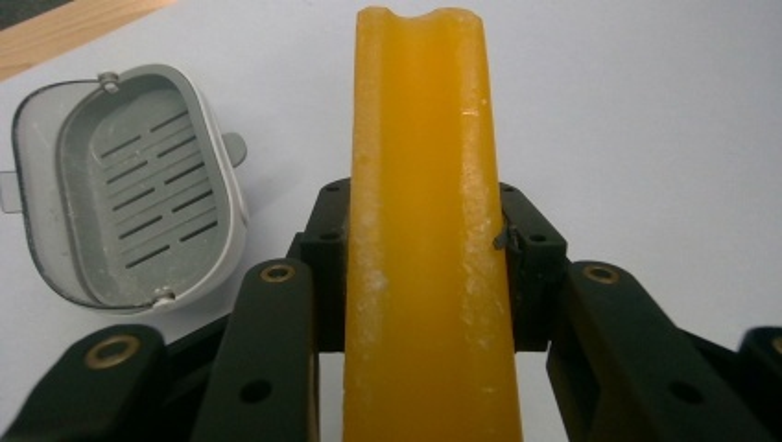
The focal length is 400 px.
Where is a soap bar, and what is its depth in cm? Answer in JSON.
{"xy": [430, 371], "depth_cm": 7.3}
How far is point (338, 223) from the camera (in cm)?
8.9
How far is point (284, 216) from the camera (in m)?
0.239
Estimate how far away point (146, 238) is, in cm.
19.8
